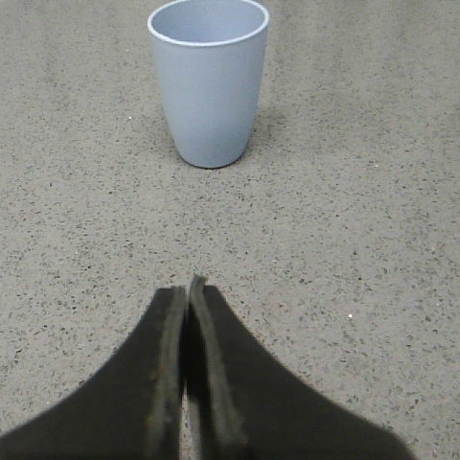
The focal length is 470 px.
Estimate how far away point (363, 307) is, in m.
0.264
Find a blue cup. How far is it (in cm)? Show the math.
Location: (209, 80)
Edges: (159, 84), (260, 84)
Size in pixels = 260 − 159 = 101 px
Real size ≈ 6.8 cm
Depth = focal length × real size / size in pixels = 470 × 6.8 / 101 = 31.6 cm
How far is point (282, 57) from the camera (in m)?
0.480
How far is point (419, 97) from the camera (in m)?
0.411
